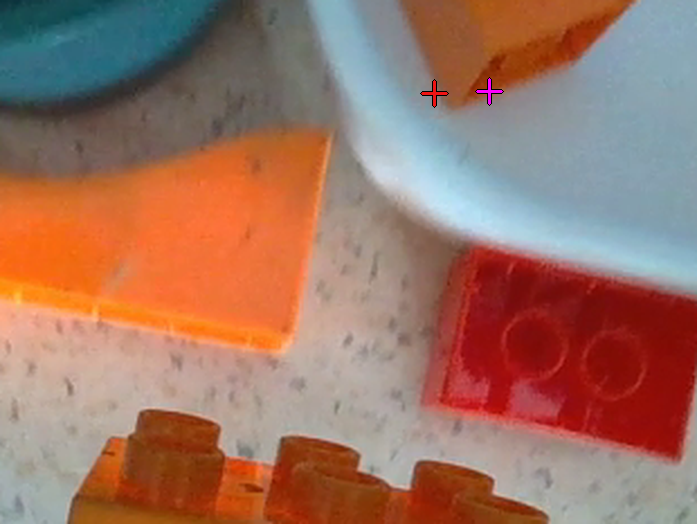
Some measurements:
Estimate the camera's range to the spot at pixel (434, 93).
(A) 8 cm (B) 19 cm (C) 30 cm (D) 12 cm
B
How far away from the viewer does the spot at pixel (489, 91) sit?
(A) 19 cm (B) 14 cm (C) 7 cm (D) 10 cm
A
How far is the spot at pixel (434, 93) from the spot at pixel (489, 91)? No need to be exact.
1 cm
